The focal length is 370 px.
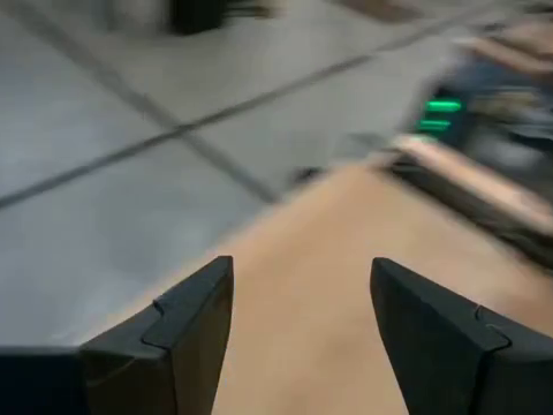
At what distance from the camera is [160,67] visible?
2.703 m

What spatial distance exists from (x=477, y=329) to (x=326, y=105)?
2.753 m

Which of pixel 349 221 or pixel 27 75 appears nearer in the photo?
pixel 349 221

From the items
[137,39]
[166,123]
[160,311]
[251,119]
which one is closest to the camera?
[160,311]

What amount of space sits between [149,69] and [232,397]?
278.7cm

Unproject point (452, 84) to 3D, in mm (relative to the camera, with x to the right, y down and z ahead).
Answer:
(822, -575, 1745)

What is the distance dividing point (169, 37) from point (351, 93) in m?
1.588

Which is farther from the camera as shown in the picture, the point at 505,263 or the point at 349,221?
the point at 505,263

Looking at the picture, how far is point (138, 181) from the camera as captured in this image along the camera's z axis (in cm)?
179.4

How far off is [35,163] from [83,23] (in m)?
1.859

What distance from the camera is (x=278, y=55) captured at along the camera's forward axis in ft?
10.504

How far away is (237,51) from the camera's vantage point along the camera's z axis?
10.299 ft

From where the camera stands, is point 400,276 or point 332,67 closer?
point 400,276

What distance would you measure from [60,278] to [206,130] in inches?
46.37

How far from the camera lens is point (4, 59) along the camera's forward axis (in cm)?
240.9

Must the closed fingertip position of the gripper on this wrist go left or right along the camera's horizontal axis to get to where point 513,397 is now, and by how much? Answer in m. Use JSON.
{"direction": "right", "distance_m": 0.024}

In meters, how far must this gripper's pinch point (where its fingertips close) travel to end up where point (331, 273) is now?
0.216

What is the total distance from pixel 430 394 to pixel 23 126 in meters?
2.366

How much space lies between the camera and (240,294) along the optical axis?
0.290 metres

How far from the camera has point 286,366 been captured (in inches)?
10.03

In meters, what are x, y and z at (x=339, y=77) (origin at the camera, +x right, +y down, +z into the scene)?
(0.515, -1.065, 3.075)

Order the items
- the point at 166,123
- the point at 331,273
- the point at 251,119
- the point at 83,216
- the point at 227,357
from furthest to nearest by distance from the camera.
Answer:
1. the point at 251,119
2. the point at 166,123
3. the point at 83,216
4. the point at 331,273
5. the point at 227,357

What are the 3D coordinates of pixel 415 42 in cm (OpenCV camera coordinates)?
(150.0, -178.8, 403.3)

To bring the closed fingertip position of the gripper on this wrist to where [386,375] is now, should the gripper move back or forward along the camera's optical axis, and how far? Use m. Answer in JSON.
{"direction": "forward", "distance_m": 0.152}

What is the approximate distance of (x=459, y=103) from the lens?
1.640 m

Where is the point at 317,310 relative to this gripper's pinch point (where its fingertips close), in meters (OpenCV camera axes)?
(0.022, 0.060, 0.181)

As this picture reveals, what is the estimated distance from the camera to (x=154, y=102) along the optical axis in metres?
2.353
